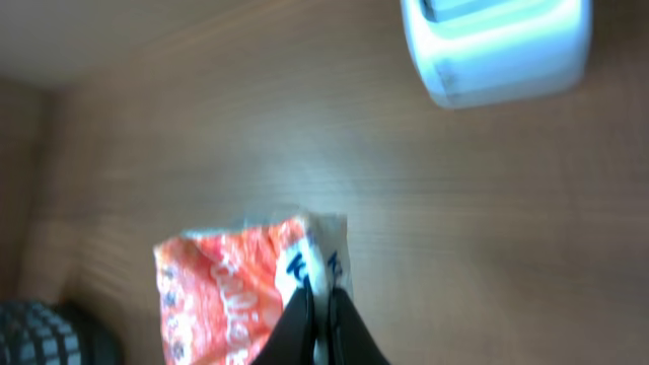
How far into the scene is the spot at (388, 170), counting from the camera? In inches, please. It's 10.3 inches away.
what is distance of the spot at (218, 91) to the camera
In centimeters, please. Looks like 37.5 centimeters.
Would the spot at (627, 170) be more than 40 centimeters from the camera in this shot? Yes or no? no
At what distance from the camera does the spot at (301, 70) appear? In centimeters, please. I'd say 31.4 centimeters.
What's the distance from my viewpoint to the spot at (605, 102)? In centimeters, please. The spot at (605, 102) sits about 19.3 centimeters away.
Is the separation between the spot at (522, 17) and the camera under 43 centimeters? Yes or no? yes
